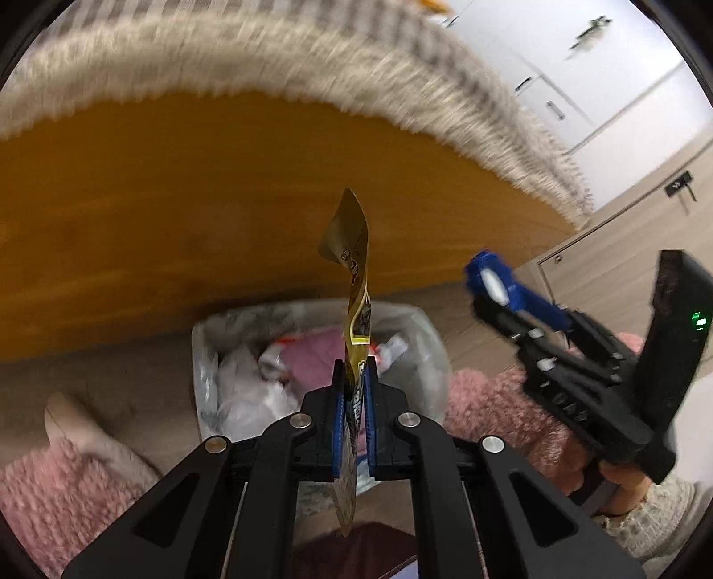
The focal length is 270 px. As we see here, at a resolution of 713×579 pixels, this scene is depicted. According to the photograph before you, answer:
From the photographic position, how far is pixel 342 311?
31.0cm

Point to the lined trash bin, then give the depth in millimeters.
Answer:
[203, 351], 219 millimeters

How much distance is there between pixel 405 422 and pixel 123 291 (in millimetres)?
243

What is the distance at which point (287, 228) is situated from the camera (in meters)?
0.199

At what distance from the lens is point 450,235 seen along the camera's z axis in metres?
0.328

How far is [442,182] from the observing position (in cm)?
20.0

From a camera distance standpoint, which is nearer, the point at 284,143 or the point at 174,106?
the point at 174,106

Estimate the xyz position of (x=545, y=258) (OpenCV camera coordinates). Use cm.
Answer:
(93.8, -20.1, 109.0)

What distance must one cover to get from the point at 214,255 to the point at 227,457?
17.0 centimetres

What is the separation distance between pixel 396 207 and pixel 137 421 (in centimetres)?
45.6

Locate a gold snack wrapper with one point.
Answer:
[354,267]

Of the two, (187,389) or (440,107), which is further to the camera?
(187,389)

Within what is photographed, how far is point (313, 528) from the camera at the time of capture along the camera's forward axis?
34.2 cm

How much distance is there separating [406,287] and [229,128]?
46.3 cm

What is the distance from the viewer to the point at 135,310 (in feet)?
0.706

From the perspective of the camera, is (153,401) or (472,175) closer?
(472,175)

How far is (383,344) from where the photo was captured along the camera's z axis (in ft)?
1.132

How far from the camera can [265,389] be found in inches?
10.81

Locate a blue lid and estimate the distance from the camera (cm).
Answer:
(483, 276), 17.2 cm

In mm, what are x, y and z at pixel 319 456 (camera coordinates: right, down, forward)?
(-9, 44, 67)
